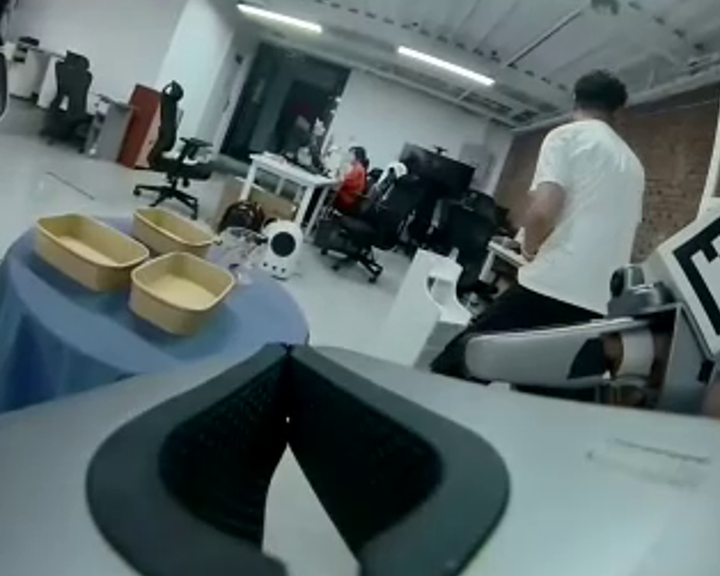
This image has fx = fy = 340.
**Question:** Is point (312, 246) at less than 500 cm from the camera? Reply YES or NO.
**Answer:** YES

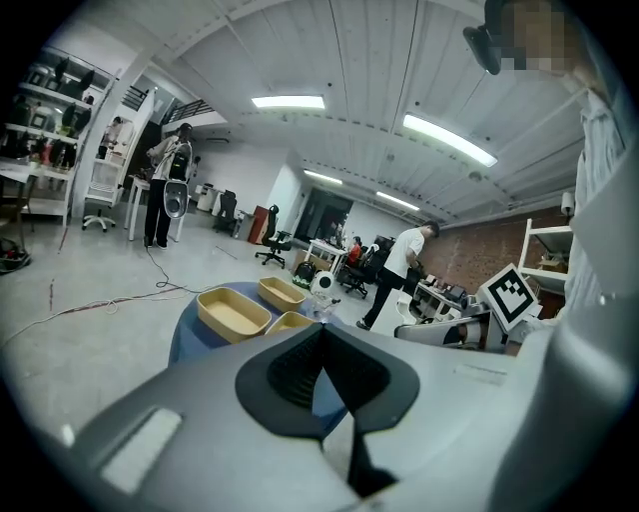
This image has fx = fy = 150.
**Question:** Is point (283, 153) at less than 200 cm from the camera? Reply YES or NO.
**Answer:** NO

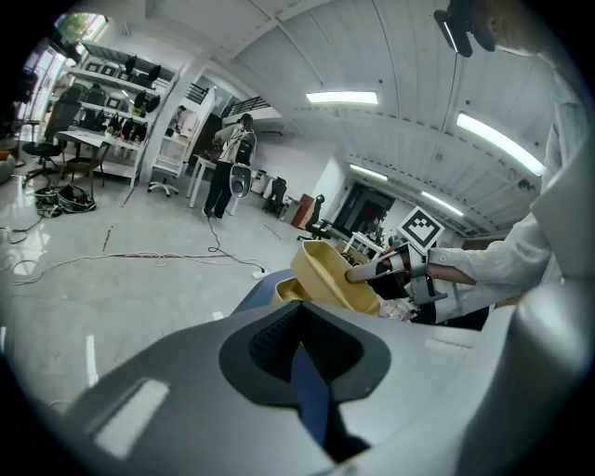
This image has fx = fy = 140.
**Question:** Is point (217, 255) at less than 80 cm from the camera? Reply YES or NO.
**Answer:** NO

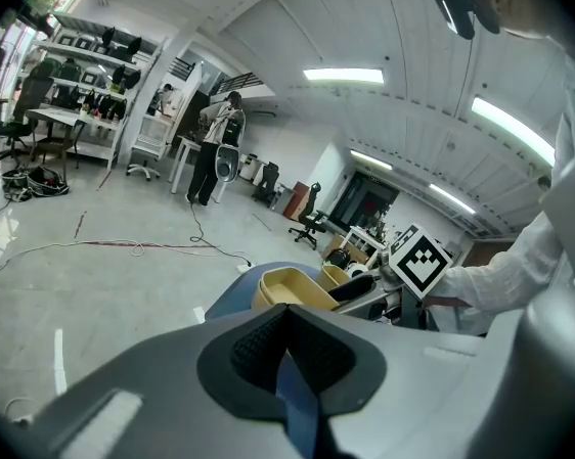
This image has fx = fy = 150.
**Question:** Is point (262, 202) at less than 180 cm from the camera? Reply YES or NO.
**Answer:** NO

